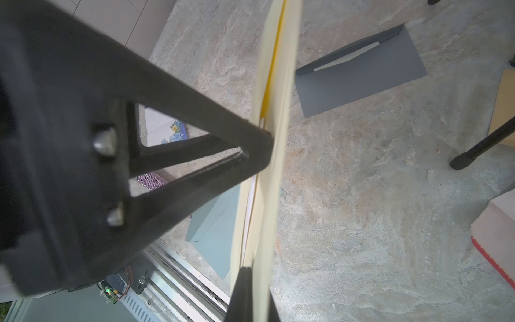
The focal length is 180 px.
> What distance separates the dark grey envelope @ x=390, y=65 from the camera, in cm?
35.5 cm.
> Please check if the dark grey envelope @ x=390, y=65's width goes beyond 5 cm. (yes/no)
Yes.
